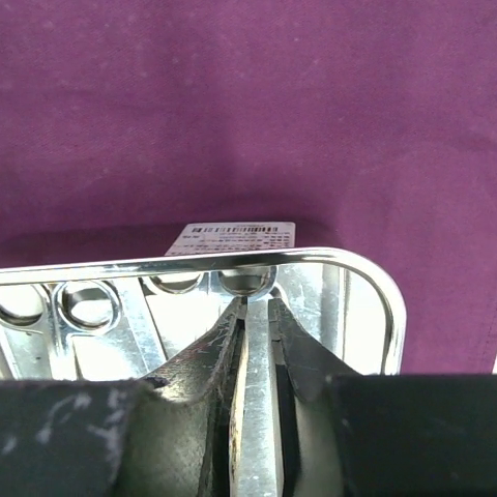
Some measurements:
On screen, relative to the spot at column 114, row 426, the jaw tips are higher.
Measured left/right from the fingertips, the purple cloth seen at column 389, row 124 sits 4.6 centimetres to the right.
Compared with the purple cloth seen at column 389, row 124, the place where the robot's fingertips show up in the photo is lower.
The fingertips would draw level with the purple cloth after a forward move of 4.5 centimetres.
